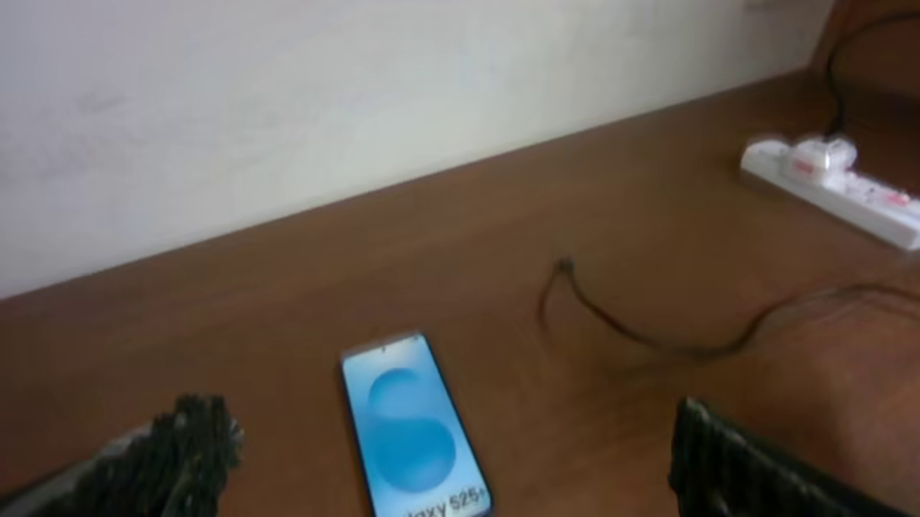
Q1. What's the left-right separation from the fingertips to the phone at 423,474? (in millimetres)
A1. left 25 mm

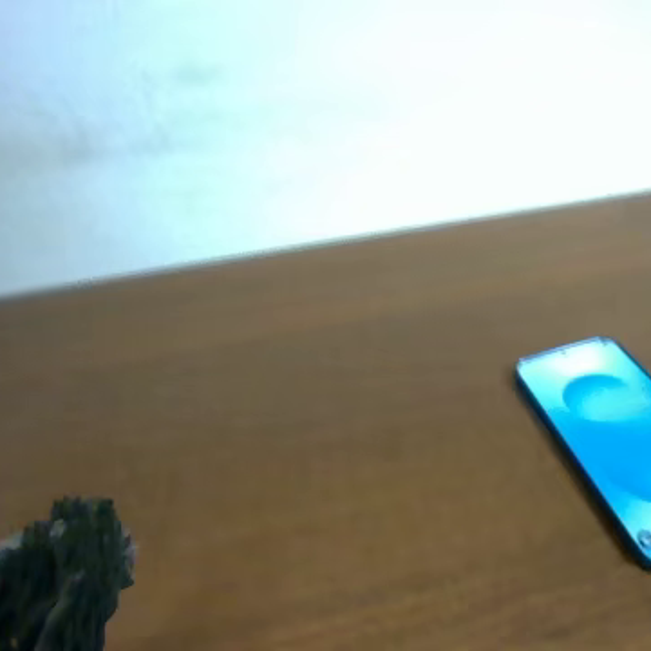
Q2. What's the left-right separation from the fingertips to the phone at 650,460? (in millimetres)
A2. right 128 mm

